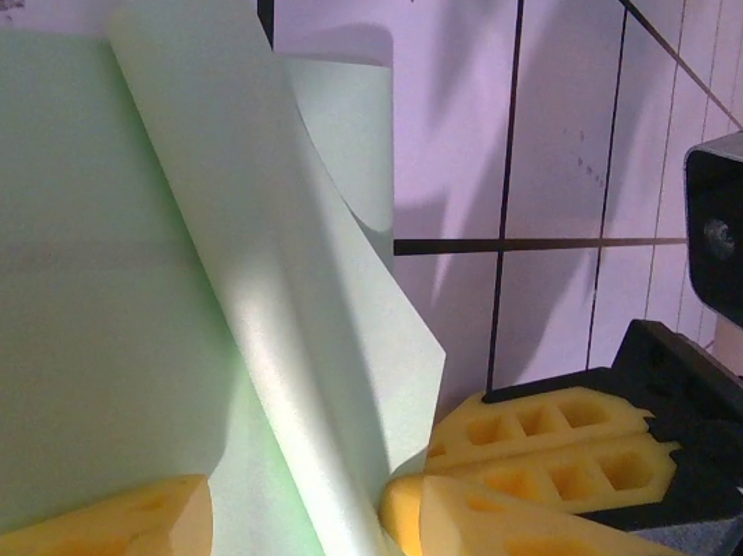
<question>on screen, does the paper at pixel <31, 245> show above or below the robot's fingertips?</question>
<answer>above</answer>
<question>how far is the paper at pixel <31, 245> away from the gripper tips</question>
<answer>6.0 cm</answer>
